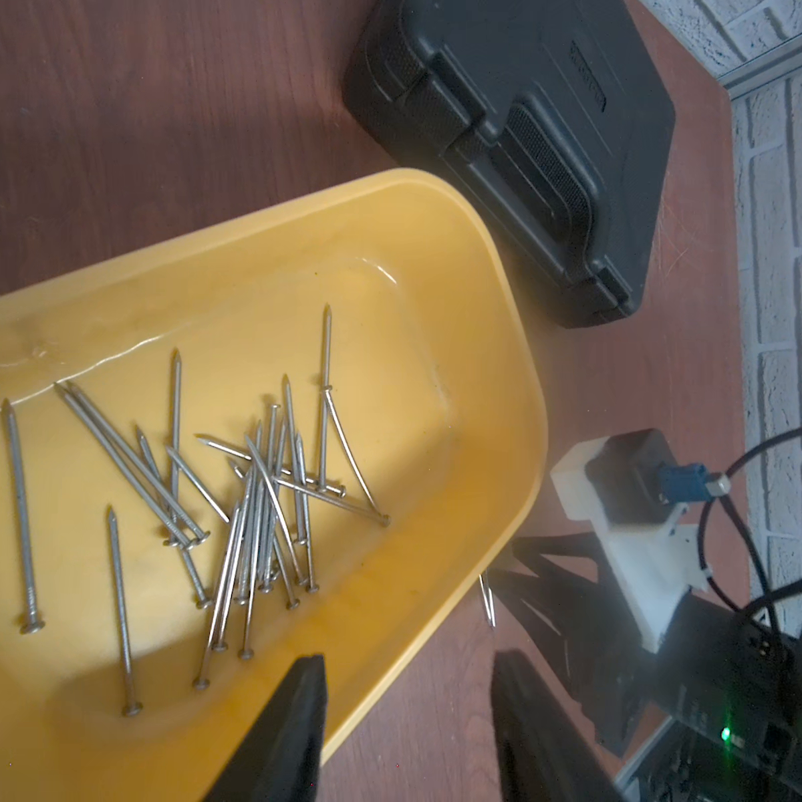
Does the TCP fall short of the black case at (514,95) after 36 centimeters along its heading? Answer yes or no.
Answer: No.
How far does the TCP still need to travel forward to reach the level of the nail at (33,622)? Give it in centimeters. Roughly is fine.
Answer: Approximately 5 centimeters.
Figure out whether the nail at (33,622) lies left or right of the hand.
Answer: Left.
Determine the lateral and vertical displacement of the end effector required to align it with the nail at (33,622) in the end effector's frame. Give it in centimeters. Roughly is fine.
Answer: Left 13 centimeters; down 4 centimeters.
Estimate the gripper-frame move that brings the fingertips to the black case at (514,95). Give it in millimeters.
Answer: Right 53 millimeters; up 120 millimeters; forward 213 millimeters.
